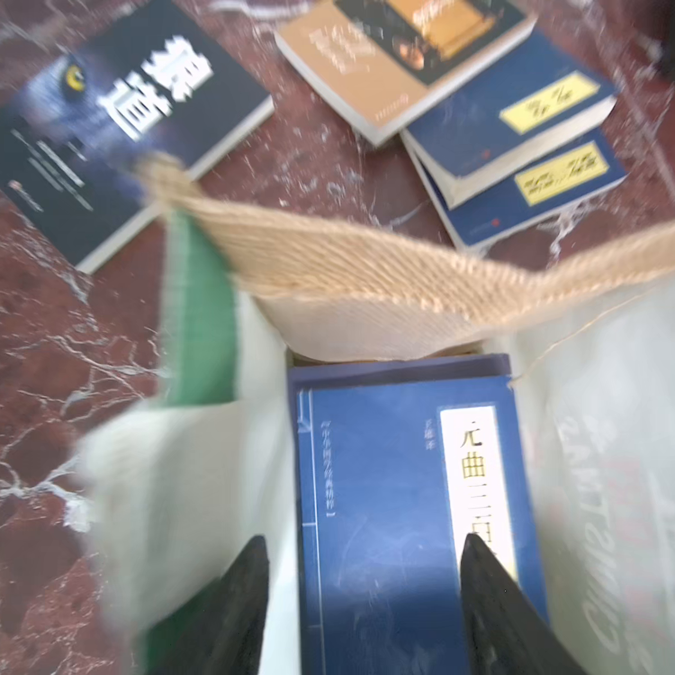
Q: After turning this image a quarter turn counterclockwise, is the blue book @ (535,102) below or above the navy book @ (148,90)?
A: Above.
Q: Would the test x < width / 2 evaluate to true for the blue book @ (535,102)?
A: No.
